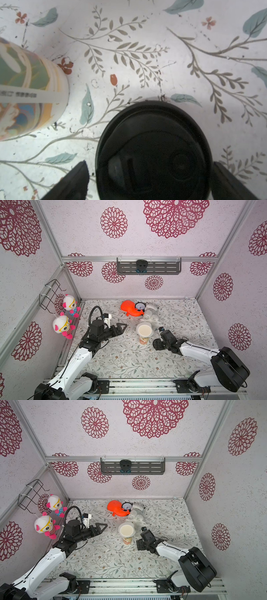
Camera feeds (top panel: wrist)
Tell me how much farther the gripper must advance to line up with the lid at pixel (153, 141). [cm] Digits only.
1.2

